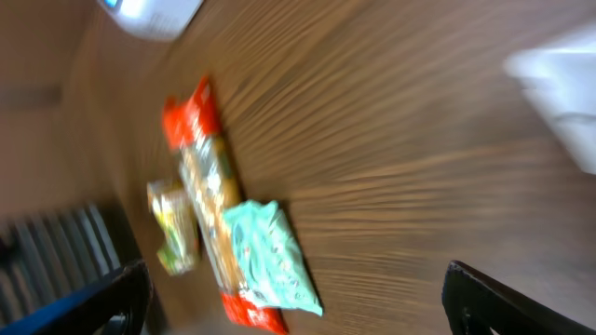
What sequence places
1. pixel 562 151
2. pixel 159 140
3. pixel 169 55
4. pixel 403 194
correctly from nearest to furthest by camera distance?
1. pixel 562 151
2. pixel 403 194
3. pixel 169 55
4. pixel 159 140

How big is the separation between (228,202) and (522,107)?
0.274 m

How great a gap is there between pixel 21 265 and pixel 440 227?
2.177ft

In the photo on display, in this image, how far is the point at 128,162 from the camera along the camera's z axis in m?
0.570

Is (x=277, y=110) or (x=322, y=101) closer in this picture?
(x=322, y=101)

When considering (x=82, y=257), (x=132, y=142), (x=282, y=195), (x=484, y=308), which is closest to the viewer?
(x=484, y=308)

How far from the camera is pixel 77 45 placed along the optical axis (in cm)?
59.1

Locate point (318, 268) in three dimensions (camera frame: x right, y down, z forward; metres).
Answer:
(0.023, 0.103, 0.305)

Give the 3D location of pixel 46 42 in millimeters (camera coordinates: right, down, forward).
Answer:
(-481, -239, 577)

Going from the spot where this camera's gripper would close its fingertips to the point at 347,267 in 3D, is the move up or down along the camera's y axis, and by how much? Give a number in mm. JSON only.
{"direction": "down", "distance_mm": 59}

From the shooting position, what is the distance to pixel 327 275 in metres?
0.299

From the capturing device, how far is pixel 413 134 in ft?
0.684

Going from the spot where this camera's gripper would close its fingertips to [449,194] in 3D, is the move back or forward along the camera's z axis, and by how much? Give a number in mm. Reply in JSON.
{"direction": "forward", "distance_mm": 108}

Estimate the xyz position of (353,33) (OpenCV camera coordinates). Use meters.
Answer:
(0.042, -0.097, 0.218)

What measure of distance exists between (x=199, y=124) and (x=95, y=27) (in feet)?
1.172

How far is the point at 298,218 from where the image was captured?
1.002ft

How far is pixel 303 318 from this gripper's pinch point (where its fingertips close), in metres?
0.284

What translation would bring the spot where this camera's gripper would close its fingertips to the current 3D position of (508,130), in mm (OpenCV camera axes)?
(123, -55, 78)

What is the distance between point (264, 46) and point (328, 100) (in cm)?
8.4

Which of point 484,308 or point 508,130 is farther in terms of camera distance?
point 508,130

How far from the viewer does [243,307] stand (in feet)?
1.191

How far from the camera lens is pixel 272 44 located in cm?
27.0

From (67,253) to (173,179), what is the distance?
305 millimetres

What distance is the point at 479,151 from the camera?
0.185 meters

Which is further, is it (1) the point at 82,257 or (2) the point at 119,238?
(2) the point at 119,238

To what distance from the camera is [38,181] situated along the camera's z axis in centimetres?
80.8

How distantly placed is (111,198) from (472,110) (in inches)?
29.65
